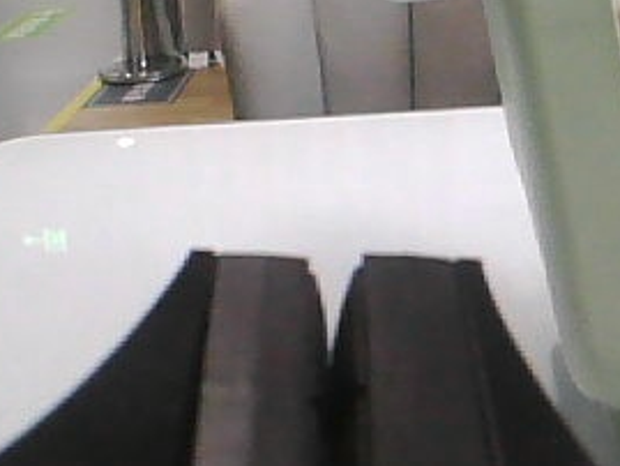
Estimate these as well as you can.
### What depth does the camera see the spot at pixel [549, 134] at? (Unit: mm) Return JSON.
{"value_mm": 323}

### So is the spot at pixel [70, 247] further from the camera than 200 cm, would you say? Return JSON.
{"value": false}

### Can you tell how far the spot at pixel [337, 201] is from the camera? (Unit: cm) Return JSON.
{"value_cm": 77.1}

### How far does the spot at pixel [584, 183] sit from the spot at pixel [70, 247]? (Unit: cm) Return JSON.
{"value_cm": 46.7}

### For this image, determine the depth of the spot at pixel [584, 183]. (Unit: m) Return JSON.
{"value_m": 0.326}

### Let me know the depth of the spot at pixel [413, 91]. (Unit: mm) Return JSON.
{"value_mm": 1534}

